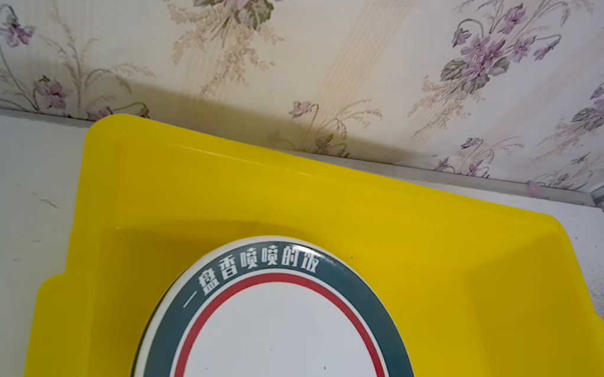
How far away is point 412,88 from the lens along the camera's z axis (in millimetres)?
390

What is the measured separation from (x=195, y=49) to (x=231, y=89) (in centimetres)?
4.4

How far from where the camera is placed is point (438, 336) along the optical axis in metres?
0.347

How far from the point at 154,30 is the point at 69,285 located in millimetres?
191

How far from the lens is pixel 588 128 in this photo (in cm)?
51.9

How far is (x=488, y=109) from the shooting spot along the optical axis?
17.43 inches

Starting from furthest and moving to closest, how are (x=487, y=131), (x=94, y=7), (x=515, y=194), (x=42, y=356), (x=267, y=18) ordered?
1. (x=515, y=194)
2. (x=487, y=131)
3. (x=267, y=18)
4. (x=94, y=7)
5. (x=42, y=356)

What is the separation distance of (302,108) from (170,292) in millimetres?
217

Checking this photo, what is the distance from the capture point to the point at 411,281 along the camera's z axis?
36.1 cm

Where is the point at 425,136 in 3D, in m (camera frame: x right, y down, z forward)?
(0.134, -0.050, 0.452)

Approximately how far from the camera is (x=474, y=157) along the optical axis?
1.671 feet

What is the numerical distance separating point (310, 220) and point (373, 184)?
54mm

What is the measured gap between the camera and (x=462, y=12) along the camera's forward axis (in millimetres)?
338

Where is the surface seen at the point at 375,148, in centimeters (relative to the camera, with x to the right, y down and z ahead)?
(7.8, -3.8, 44.1)

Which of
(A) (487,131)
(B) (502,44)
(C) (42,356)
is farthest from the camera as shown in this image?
(A) (487,131)

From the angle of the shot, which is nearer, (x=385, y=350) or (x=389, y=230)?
(x=385, y=350)

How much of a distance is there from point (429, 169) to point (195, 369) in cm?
38.7

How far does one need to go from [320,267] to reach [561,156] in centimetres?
46.0

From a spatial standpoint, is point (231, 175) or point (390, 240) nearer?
point (231, 175)

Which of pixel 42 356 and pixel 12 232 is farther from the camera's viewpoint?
pixel 12 232

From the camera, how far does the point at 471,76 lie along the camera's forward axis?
398 millimetres

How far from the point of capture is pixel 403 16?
1.075 feet

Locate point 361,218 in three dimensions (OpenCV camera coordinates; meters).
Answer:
(0.042, 0.022, 0.290)
